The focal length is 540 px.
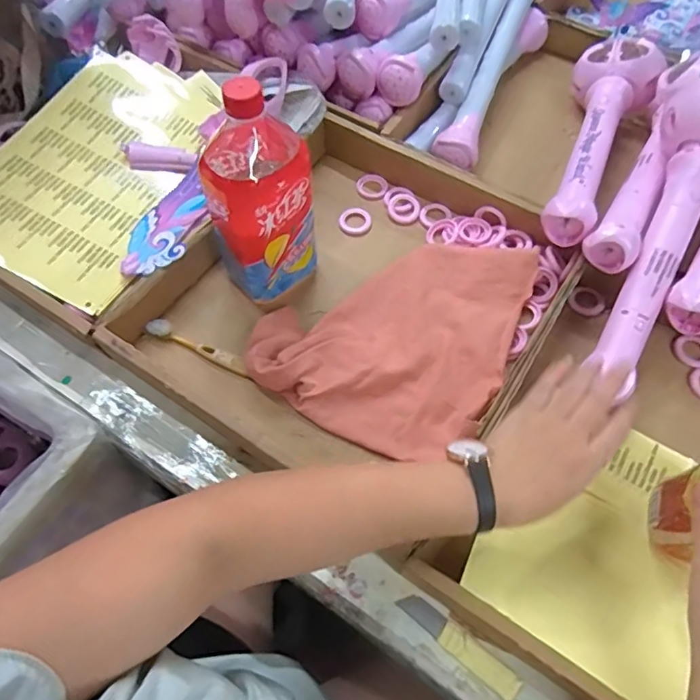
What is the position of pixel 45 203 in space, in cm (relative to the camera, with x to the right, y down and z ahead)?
(-31.4, -15.2, 55.5)

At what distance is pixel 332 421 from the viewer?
491mm

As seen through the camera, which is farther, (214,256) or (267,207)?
(214,256)

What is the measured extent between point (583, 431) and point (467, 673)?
205mm

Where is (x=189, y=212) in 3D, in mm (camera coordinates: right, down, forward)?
(-169, -144, 565)

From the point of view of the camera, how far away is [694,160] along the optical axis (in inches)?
19.98

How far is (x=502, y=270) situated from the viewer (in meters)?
0.569

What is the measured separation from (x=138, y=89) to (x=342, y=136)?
26.3 centimetres

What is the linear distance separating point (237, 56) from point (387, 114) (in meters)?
0.224

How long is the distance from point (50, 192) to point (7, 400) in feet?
0.742

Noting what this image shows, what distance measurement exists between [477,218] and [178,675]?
0.507 m

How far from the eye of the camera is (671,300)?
48.8 centimetres

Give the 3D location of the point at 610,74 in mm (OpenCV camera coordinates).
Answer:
(311, -329, 642)

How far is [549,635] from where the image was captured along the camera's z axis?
387 mm

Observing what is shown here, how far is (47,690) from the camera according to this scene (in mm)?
217

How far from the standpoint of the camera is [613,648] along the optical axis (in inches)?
15.43

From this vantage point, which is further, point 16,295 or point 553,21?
point 553,21

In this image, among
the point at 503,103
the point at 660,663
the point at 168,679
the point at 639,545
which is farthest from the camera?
the point at 503,103

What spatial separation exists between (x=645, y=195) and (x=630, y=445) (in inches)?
9.69

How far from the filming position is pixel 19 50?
0.613 meters

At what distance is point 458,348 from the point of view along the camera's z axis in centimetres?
53.3

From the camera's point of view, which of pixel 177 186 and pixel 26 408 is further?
pixel 177 186

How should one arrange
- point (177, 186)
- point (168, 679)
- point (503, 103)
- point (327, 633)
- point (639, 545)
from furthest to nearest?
point (327, 633) → point (503, 103) → point (177, 186) → point (639, 545) → point (168, 679)
